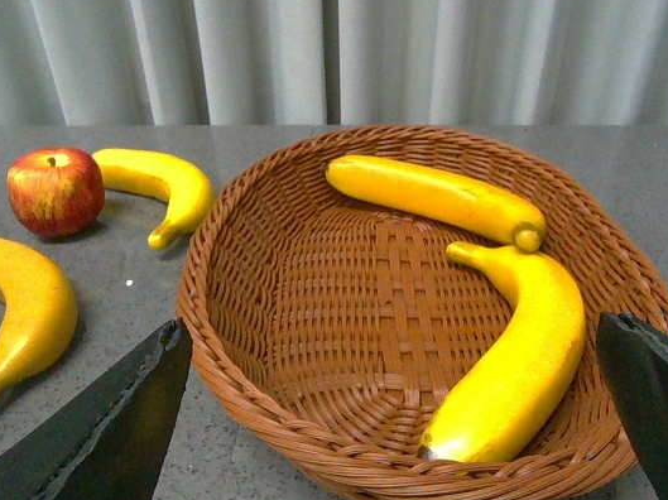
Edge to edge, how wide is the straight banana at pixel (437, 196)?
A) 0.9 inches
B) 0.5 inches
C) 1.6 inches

C

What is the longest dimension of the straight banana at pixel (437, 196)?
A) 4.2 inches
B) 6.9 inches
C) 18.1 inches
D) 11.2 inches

B

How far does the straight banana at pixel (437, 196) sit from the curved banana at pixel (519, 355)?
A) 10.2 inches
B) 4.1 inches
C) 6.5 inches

C

